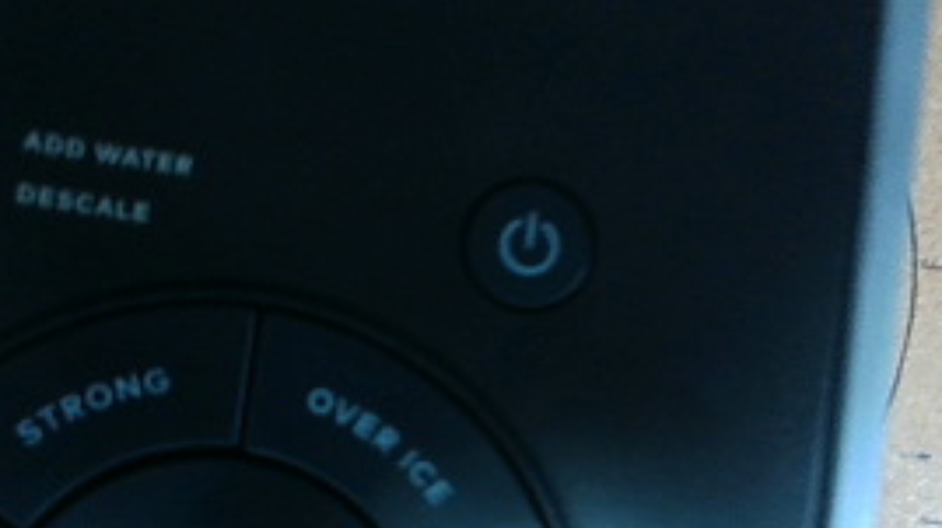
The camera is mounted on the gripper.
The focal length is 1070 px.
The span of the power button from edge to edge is 1 centimetre.
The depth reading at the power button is 10 centimetres.
